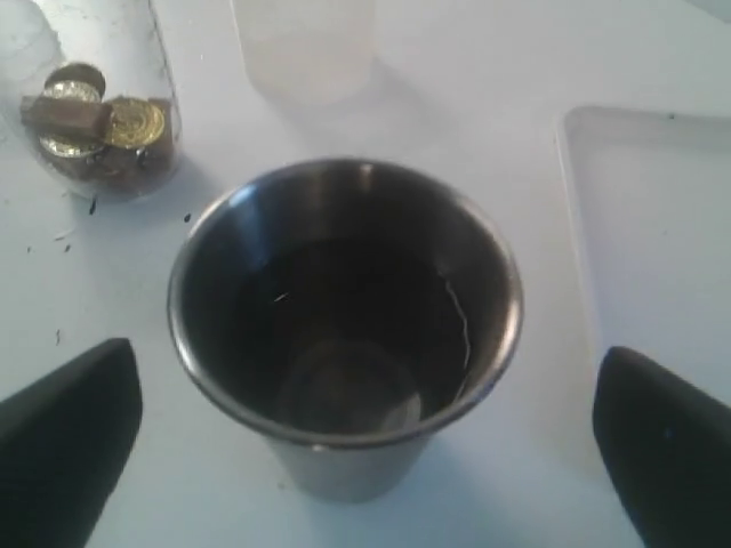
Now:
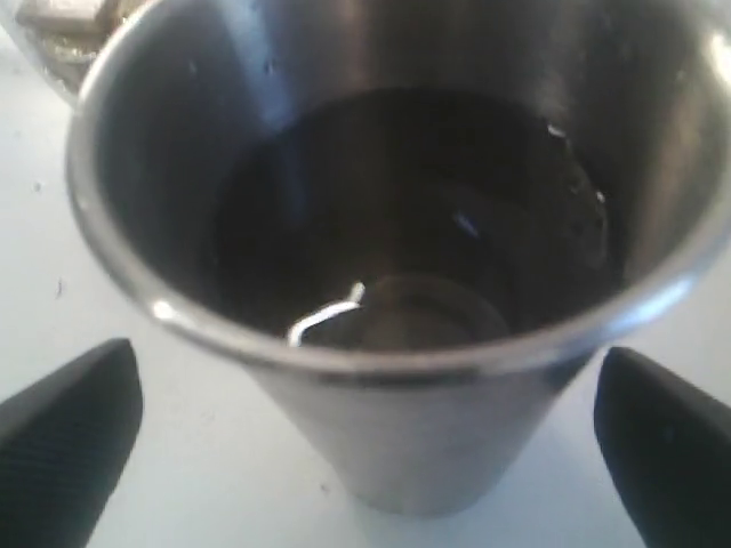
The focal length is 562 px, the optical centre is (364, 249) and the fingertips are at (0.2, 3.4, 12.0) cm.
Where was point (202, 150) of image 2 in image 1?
[222, 282]
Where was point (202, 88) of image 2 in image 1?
[226, 255]
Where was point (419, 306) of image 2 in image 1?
[353, 361]
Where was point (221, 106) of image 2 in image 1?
[234, 262]
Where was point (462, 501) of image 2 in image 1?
[379, 494]
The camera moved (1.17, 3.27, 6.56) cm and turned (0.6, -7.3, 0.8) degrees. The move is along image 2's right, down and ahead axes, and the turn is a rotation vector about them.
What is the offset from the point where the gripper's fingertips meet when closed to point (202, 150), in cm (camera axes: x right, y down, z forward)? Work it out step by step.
Same point in image 1: (222, 282)
Lens distortion: small
Without the rotation = (222, 282) rotated by (-0.6, 7.3, -0.8) degrees = (297, 289)
Parallax in y = 289 - 150 = 139 px
Pixels from centre = 289 - 249 = 40 px
Depth = (focal length × move down - pixels from centre × move ahead) / parallax = (562 × 3.27 - 40 × 6.56) / 139 = (1837.74 - 262.4) / 139 = 1575.34 / 139 = 11.3 cm
Right of the camera = (x - centre x) × depth / focal length = (202 - 364) × 11.3 / 562 = -3.3 cm
Down from the camera = (y - centre y) × depth / focal length = (150 - 249) × 11.3 / 562 = -2.0 cm
Offset = (right, down, depth) - fingertips = (-3.3, -2.0, 11.3) - (0.2, 3.4, 12.0) = (-3.5, -5.4, -0.7) cm
Between the fingers? no
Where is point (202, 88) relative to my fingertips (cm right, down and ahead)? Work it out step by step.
Same point in image 1: (226, 255)
Lens distortion: small
Without the rotation = (226, 255) rotated by (-0.6, 7.3, -0.8) degrees = (300, 262)
Parallax in y = 262 - 88 = 174 px
Pixels from centre = 262 - 249 = 13 px
Depth = (focal length × move down - pixels from centre × move ahead) / parallax = (562 × 3.27 - 13 × 6.56) / 174 = (1837.74 - 85.28) / 174 = 1752.46 / 174 = 10.1 cm
Right of the camera = (x - centre x) × depth / focal length = (202 - 364) × 10.1 / 562 = -2.9 cm
Down from the camera = (y - centre y) × depth / focal length = (88 - 249) × 10.1 / 562 = -2.9 cm
Offset = (right, down, depth) - fingertips = (-2.9, -2.9, 10.1) - (0.2, 3.4, 12.0) = (-3.1, -6.3, -1.9) cm
Between the fingers? no
